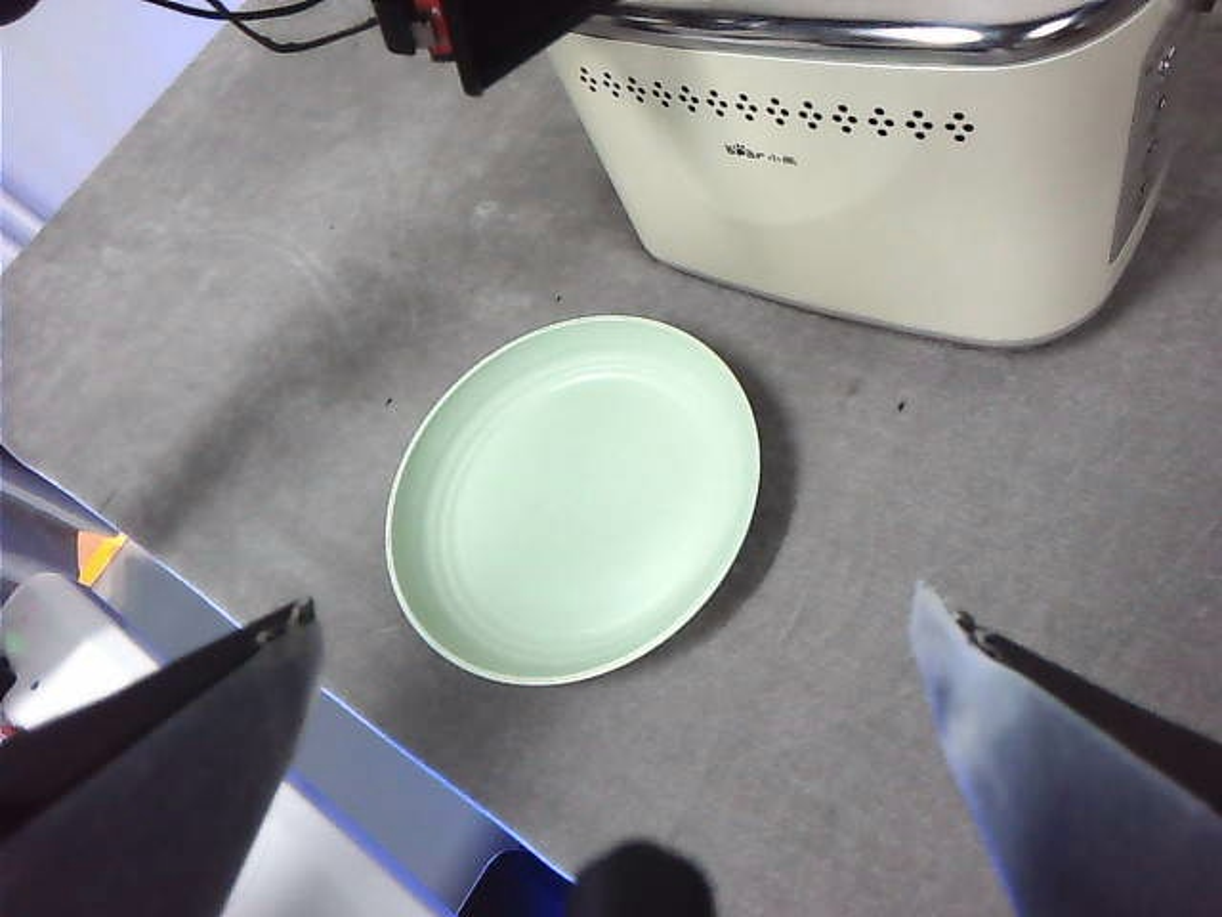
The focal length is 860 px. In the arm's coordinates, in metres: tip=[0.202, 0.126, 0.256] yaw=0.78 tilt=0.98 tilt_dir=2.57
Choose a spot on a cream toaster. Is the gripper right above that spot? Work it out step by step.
Cream toaster: at (879, 191)
Going straight down, the gripper lands at: (814, 857)
Gap right in the picture ≈ 0.062 m
Gap up in the picture ≈ 0.215 m
Picture right, in the arm's axes = (cos(yaw), sin(yaw)) = (cos(0.78), sin(0.78)) = (0.711, 0.703)
Picture up, in the arm's axes = (-sin(yaw), cos(yaw)) = (-0.703, 0.711)
Move = gap right × picture right + gap up × picture up = 0.062 × (0.711, 0.703) + 0.215 × (-0.703, 0.711) = (-0.107, 0.196) m
New position = tip + move = (0.202, 0.126) + (-0.107, 0.196) = (0.095, 0.322) m
Length of the move = √((-0.107)² + 0.196²) = 0.223 m
Lined up (within 0.02 m)? 0.223 ≥ 0.02, so no
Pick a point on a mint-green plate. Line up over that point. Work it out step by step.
Mint-green plate: at (575, 497)
Going straight down, the gripper lands at: (814, 857)
Gap right in the picture ≈ -0.101 m
Gap up in the picture ≈ 0.169 m
Picture right, in the arm's axes = (cos(yaw), sin(yaw)) = (cos(0.78), sin(0.78)) = (0.711, 0.703)
Picture up, in the arm's axes = (-sin(yaw), cos(yaw)) = (-0.703, 0.711)
Move = gap right × picture right + gap up × picture up = -0.101 × (0.711, 0.703) + 0.169 × (-0.703, 0.711) = (-0.191, 0.049) m
New position = tip + move = (0.202, 0.126) + (-0.191, 0.049) = (0.011, 0.175) m
Length of the move = √((-0.191)² + 0.049²) = 0.197 m
Lined up before moving (within 0.02 m)? 0.197 ≥ 0.02, so no
